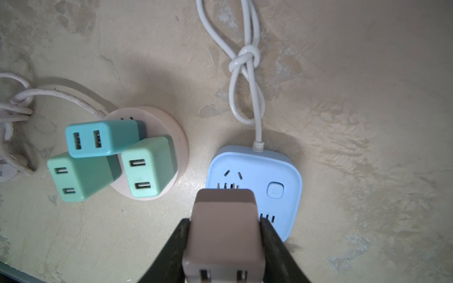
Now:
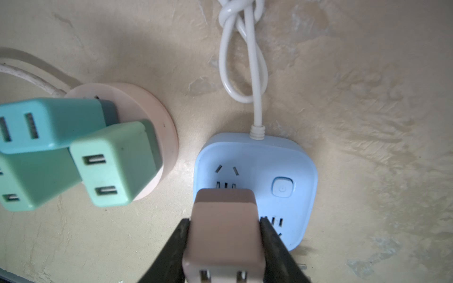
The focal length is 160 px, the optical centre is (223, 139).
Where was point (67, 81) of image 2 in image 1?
[103, 103]
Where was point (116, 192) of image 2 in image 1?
[150, 186]
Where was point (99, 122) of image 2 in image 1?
[135, 136]
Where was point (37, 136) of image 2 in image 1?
[100, 146]
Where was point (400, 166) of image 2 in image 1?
[362, 175]
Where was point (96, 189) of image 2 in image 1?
[135, 184]
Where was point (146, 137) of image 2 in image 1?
[169, 148]
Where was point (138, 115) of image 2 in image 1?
[162, 131]
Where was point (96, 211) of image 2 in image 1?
[113, 211]
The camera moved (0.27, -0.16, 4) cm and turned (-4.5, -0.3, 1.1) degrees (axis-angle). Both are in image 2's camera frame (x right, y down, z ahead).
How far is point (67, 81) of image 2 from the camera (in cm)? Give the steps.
Same point in image 1: (103, 103)
Lens distortion: small
Corrected for the turn = (103, 103) rotated by (4.5, 0.3, -1.1) degrees = (101, 92)
Disparity in x = 101 - 67 = 34 px
Pixels from centre = 101 - 223 = -122 px
Depth = (focal length · move right - pixels from centre · move ahead) / disparity = (160 · 0.27 - (-122) · 4) / 34 = (43.2 - (-488)) / 34 = 531.2 / 34 = 15.6 cm
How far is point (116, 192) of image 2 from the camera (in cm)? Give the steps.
Same point in image 1: (150, 186)
Lens distortion: small
Corrected for the turn = (150, 186) rotated by (4.5, 0.3, -1.1) degrees = (153, 174)
Disparity in x = 153 - 116 = 37 px
Pixels from centre = 153 - 223 = -70 px
Depth = (focal length · move right - pixels from centre · move ahead) / disparity = (160 · 0.27 - (-70) · 4) / 37 = (43.2 - (-280)) / 37 = 323.2 / 37 = 8.7 cm
